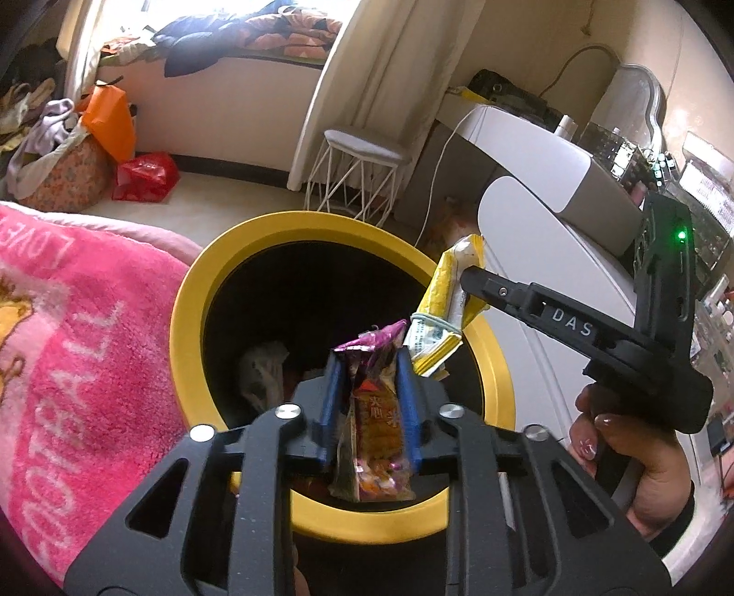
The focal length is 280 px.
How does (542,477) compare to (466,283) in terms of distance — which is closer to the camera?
(542,477)

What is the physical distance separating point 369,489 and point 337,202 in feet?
4.321

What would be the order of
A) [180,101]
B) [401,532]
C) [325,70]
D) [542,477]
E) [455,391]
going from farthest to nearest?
1. [180,101]
2. [325,70]
3. [455,391]
4. [401,532]
5. [542,477]

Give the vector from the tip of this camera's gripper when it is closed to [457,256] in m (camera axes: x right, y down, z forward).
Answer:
(0.058, -0.058, 0.046)

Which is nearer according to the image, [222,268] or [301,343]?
[222,268]

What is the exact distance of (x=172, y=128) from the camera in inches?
38.65

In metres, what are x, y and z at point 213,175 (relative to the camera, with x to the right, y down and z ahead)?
(-0.808, -0.611, 1.231)

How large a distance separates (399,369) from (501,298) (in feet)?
0.267

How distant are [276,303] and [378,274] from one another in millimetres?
107

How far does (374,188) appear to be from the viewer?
1111mm

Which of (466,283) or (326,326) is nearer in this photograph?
(466,283)

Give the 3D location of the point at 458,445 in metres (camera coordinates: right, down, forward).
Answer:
(0.025, 0.042, 0.066)

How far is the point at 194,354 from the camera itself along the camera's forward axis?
0.393ft

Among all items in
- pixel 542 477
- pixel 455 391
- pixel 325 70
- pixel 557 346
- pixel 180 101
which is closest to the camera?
pixel 542 477

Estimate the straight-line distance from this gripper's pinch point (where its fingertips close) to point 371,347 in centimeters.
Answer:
2.2

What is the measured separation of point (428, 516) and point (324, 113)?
114.3 cm

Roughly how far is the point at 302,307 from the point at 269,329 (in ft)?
0.139

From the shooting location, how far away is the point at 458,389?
0.252 metres

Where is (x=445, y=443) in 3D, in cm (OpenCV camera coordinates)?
(2.2, 4.3, 7.1)

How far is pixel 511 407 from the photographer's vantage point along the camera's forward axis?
200mm

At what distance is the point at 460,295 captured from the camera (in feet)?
0.558

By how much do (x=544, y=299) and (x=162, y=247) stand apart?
0.305 metres

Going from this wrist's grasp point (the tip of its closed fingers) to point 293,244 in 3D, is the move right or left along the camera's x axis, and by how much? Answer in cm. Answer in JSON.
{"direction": "left", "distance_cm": 6.3}

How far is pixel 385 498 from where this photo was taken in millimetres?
93

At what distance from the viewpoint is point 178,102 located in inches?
35.31

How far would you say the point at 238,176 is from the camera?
4.139ft

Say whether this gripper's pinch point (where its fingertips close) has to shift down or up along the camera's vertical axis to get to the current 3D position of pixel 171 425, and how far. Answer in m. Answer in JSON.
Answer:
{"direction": "down", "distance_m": 0.053}
